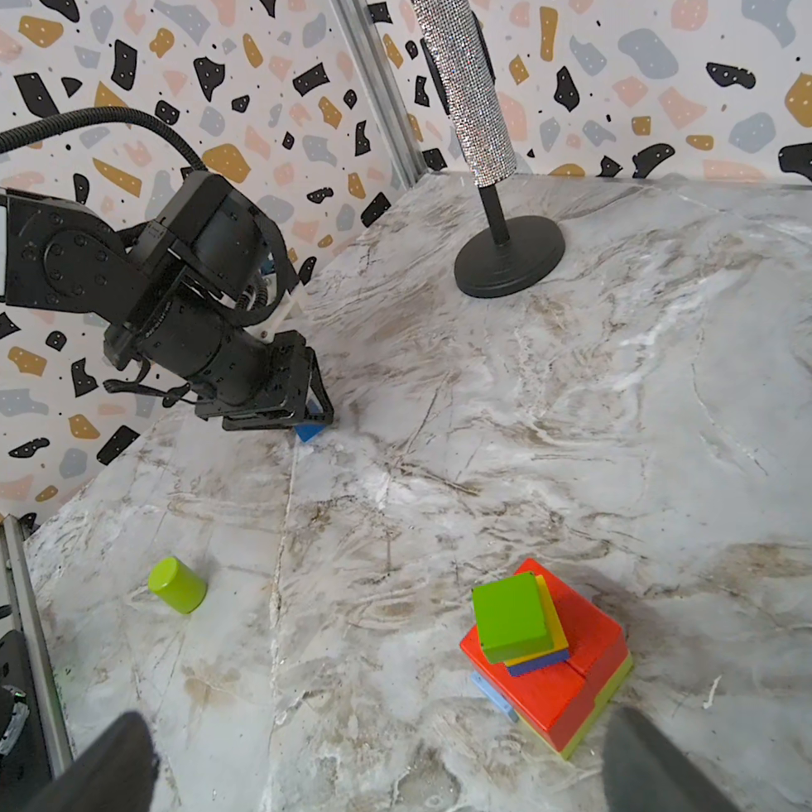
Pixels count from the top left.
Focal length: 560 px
If this photo were printed on thin paper and viewed through the back against a light, would the lime-green block located at (173, 582) appear to the right or left of the green block located at (510, 613)? Format: JSON
Answer:
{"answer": "right"}
If the arm must stay on the far side of the lime-green block located at (173, 582) from the green block located at (510, 613), which side of the lime-green block located at (173, 582) should it be on, right or left? Format: JSON
Answer:
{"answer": "left"}
